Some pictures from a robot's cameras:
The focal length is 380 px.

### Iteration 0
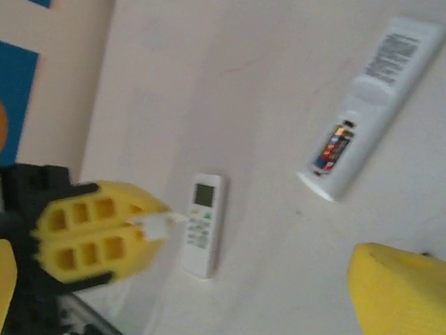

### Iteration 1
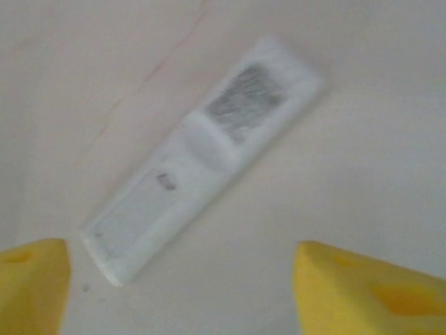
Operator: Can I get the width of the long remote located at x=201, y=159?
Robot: 51 millimetres.
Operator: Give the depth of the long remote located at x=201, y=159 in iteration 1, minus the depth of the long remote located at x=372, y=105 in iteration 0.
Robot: -99 millimetres.
